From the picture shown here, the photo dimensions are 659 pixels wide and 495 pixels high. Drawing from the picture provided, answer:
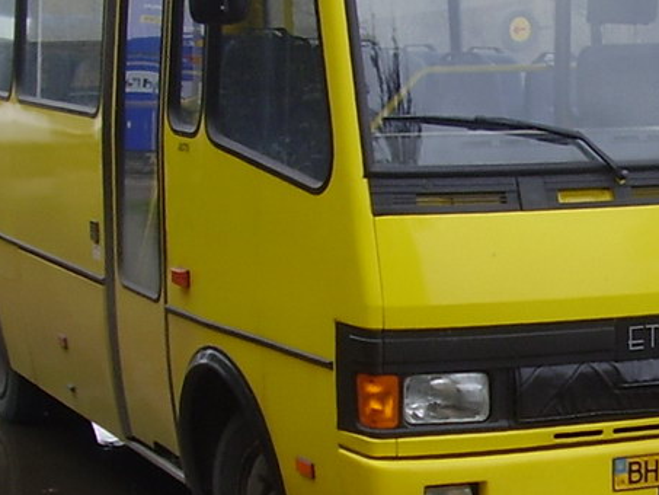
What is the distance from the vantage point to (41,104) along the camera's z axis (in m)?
8.68

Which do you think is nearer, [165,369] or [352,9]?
[352,9]

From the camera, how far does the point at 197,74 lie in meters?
6.84

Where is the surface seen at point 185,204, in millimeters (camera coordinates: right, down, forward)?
(-520, -156, 6884)

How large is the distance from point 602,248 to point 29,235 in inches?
152

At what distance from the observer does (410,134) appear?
5780mm

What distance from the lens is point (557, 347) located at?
18.7ft

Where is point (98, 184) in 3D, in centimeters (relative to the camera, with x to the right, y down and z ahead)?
(-94, -26, 779)

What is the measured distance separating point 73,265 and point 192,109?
1618 mm

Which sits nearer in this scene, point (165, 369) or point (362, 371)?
point (362, 371)

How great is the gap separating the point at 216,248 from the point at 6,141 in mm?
2965

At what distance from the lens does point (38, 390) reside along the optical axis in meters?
9.77

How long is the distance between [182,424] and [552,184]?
188cm

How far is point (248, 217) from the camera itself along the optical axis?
6339mm

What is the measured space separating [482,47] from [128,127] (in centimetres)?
202

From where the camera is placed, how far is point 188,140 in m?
6.86

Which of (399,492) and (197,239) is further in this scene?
(197,239)

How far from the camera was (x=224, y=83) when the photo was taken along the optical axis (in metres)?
6.58

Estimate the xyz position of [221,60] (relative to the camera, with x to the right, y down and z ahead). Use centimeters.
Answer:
(-37, -65, 660)

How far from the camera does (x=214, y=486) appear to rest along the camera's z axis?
691cm

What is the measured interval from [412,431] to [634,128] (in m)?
1.25
